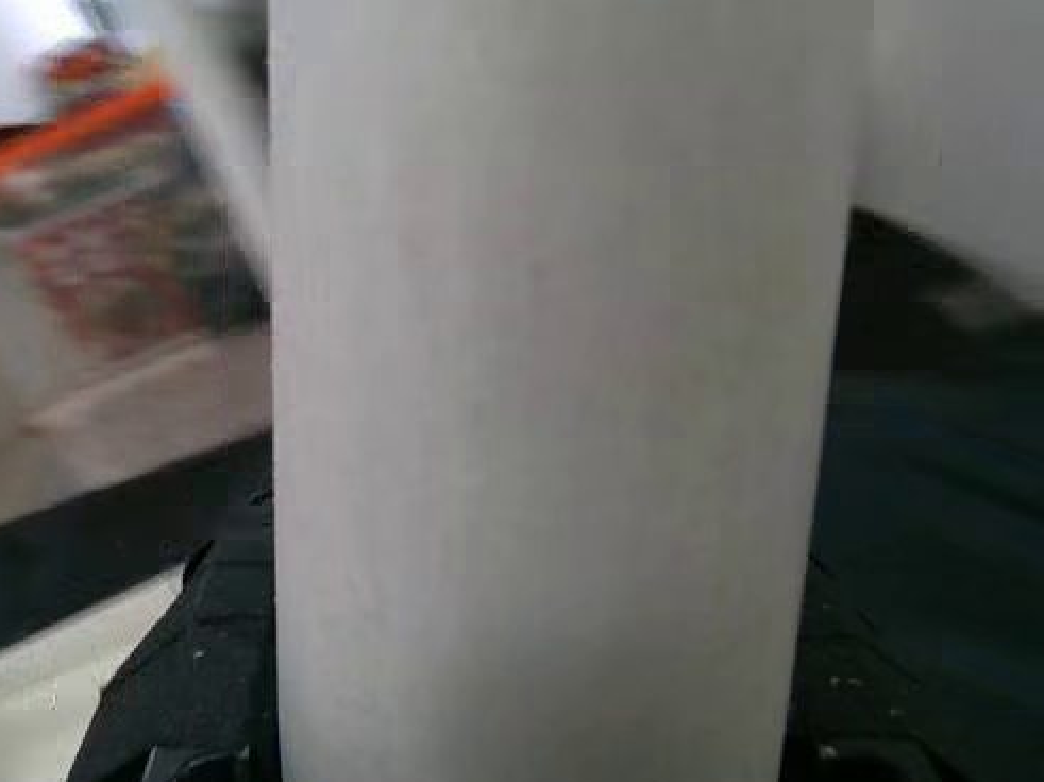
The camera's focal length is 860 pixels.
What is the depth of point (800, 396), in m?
0.056
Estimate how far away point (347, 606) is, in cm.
5.5
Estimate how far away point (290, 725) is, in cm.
6.0
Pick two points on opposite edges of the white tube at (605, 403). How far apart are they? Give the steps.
Real size ≈ 3.7 cm
Edges: (275, 403), (823, 403)
Size in pixels = 823 − 275 = 548 px
